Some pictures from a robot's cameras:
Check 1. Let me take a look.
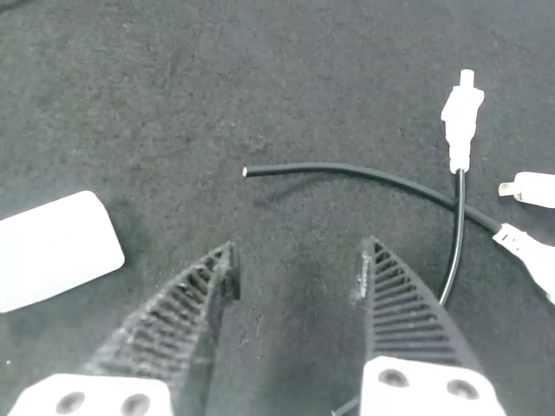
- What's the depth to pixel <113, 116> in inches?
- around 7.5 inches
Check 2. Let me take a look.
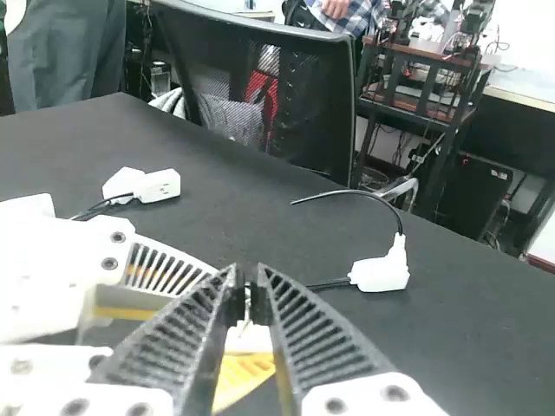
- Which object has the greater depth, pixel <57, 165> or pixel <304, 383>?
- pixel <57, 165>
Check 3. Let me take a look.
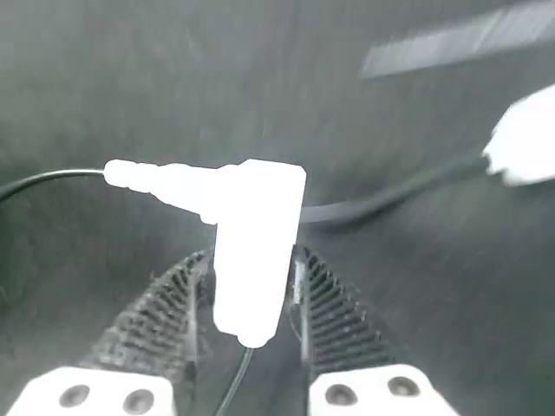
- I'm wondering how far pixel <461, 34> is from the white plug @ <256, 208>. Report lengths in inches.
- around 5.5 inches
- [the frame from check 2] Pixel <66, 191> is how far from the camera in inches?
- around 18.4 inches
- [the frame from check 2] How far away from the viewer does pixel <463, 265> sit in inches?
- around 16.8 inches
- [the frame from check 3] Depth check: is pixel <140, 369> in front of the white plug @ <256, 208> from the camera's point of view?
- yes
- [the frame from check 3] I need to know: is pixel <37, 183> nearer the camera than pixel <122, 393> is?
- no
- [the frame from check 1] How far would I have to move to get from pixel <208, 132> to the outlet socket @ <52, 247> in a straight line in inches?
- around 3.3 inches
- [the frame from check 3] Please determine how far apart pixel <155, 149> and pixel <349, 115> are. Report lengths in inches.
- around 3.7 inches
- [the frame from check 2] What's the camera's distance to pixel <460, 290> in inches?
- around 15.4 inches
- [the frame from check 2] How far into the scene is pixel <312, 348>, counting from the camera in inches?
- around 3.5 inches
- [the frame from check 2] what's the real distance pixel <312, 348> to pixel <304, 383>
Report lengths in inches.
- around 0.4 inches
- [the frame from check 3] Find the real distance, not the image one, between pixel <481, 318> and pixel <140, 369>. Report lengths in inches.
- around 6.3 inches
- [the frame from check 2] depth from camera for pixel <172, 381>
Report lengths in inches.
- around 3.2 inches
